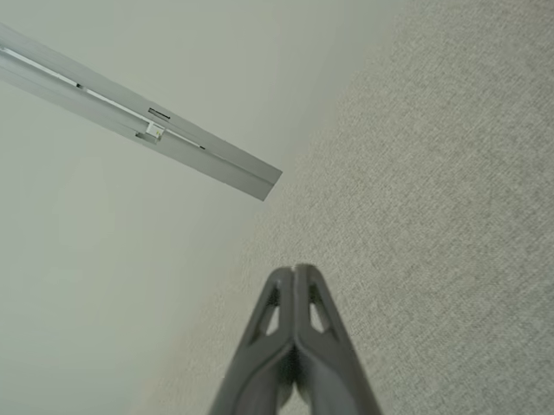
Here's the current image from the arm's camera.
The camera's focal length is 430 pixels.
What's the distance from my viewpoint to the spot at (452, 373), in cm? Leave out the unit.

16.6

Report the depth value at the spot at (160, 222). (in cm) Leave out the unit.

82.8

am i right that the spot at (220, 128) is further from camera than the spot at (395, 328)

Yes

If you measured straight from the spot at (26, 398) to the spot at (452, 373) with a ruler, what would you get, in cm? Leave out the unit.

123.8

